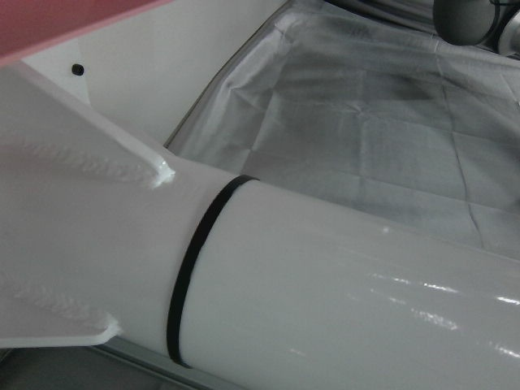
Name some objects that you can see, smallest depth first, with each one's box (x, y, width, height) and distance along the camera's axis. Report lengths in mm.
1. white metal pipe: [0, 75, 520, 315]; 187 mm
2. red panel: [0, 0, 172, 67]; 190 mm
3. black strap: [167, 176, 88, 192]; 195 mm
4. gray fabric sheet: [170, 0, 350, 259]; 774 mm

